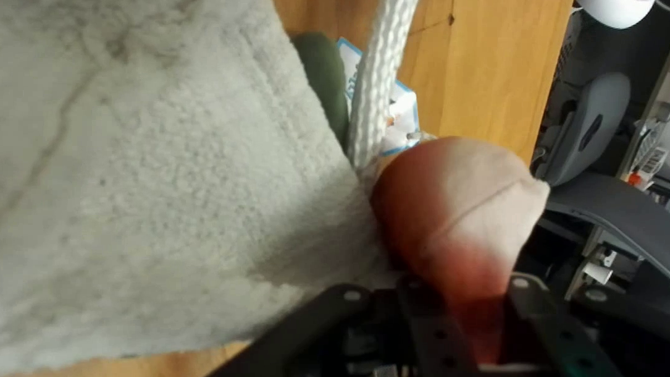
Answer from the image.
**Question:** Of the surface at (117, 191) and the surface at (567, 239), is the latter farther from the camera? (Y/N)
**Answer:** Y.

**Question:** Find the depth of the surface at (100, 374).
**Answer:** About 16.3 centimeters.

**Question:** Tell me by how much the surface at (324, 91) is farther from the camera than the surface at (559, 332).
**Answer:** About 6.5 centimeters.

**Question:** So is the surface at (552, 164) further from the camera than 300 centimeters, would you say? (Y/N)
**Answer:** N.

